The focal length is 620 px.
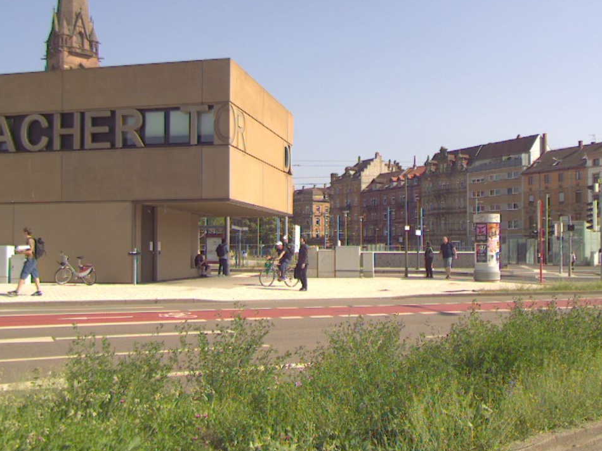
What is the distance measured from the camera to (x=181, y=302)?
1517cm

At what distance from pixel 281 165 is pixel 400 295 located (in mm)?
12086

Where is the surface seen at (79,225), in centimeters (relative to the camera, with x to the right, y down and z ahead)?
(-793, 2, 2239)

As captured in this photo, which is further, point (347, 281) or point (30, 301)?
point (347, 281)

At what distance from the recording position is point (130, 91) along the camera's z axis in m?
22.2

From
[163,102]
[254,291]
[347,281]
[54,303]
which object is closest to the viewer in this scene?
[54,303]

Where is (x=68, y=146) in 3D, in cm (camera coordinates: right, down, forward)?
(-838, -272, 2258)

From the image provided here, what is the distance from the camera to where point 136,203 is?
22352 mm

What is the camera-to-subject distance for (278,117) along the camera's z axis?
93.2 feet

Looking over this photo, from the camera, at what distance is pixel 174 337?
968 cm

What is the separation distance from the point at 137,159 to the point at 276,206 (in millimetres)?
7516

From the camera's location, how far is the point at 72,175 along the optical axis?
22.5 m

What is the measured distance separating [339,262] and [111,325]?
62.3ft

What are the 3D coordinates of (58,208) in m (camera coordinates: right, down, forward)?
(-8.80, -0.60, 22.63)

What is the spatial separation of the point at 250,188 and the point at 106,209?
5402 millimetres

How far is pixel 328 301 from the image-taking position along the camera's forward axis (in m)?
15.9

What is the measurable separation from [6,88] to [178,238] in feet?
27.6

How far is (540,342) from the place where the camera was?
5789 millimetres

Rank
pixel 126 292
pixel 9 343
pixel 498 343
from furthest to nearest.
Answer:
pixel 126 292, pixel 9 343, pixel 498 343

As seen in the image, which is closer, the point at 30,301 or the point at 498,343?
the point at 498,343

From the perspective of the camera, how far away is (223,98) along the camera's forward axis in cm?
2143

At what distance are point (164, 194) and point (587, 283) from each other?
14931mm

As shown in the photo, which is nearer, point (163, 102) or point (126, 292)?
point (126, 292)
